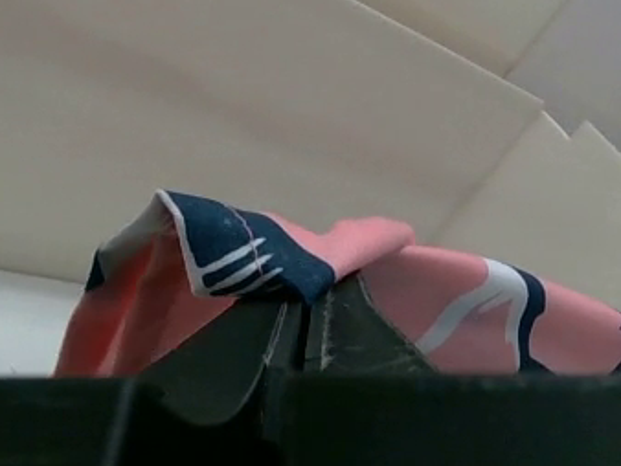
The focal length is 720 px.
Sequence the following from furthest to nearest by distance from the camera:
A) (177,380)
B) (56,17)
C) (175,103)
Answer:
(175,103)
(56,17)
(177,380)

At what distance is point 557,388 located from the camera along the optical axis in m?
0.034

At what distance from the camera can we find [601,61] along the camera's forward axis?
1189mm

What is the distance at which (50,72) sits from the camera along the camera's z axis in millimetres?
810

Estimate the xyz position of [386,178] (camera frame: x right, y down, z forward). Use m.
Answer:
(0.120, -0.086, 1.124)

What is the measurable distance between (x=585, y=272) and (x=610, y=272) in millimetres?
40

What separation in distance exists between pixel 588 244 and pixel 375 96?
1.239ft

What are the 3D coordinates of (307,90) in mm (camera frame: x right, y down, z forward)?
(-3, -190, 952)

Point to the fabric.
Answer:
[504,301]

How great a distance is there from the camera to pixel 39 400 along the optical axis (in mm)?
35

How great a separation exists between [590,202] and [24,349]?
31.43 inches

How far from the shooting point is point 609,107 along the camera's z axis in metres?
1.273

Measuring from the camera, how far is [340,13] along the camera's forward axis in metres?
0.886

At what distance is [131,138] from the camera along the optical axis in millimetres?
909

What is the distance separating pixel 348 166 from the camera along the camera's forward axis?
107.4cm

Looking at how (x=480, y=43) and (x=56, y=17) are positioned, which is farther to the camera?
(x=480, y=43)

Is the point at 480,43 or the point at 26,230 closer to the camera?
the point at 26,230

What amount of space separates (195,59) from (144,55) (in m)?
0.061
